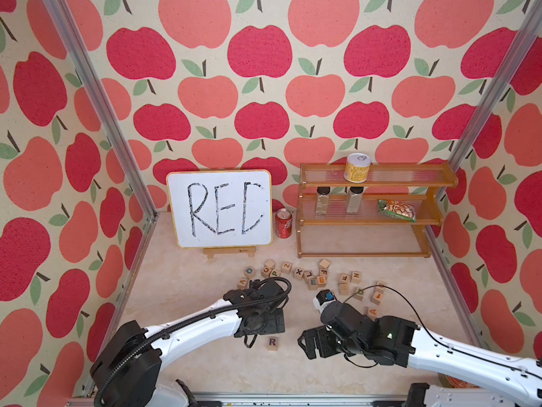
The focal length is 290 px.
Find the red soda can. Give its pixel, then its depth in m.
(283, 218), 1.069 m
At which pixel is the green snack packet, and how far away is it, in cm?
(403, 210), 95.2 cm
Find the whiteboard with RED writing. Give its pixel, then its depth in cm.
(214, 208), 99.2 cm
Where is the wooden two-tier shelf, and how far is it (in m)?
(390, 214), 0.965 m
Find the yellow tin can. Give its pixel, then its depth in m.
(356, 172), 0.883 m
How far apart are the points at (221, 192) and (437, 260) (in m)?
0.850
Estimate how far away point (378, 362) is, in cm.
53.7
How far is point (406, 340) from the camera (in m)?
0.511
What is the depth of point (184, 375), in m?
0.826
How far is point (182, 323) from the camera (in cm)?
48.8
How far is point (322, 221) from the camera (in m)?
1.005
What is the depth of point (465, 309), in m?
1.004
